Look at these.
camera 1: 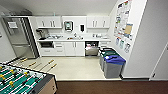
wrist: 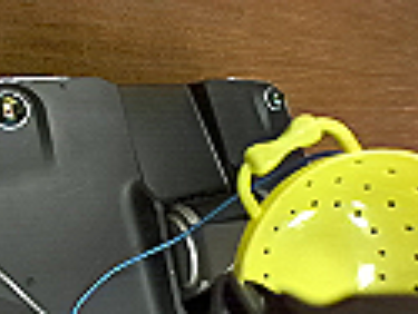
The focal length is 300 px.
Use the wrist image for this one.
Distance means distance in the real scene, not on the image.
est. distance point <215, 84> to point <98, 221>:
15 inches
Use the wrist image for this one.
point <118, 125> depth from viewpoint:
19 inches
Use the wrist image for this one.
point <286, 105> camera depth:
30 inches
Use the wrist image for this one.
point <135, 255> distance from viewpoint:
17 inches
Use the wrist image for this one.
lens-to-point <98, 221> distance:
16 inches
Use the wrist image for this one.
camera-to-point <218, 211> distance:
16 inches
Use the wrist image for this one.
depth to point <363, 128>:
41 inches
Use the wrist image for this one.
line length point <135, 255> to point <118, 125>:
8 inches
